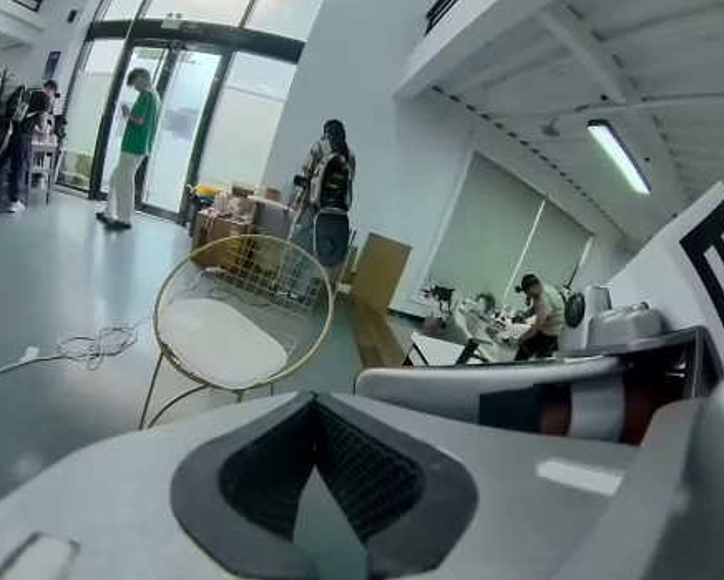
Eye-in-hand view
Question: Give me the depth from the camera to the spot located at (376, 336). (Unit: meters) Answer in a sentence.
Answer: The distance between the camera and the spot located at (376, 336) comes out to 2.33 m.

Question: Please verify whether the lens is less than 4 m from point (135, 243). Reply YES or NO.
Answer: YES

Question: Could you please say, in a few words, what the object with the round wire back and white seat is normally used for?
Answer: Sitting on

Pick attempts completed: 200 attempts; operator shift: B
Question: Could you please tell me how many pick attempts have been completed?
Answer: 200 pick attempts have been completed.

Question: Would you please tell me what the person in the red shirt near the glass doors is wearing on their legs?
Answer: The person near the glass doors is wearing a green shirt, not a red one, with white trousers.

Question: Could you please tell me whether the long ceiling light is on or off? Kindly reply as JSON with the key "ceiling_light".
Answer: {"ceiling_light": "on"}

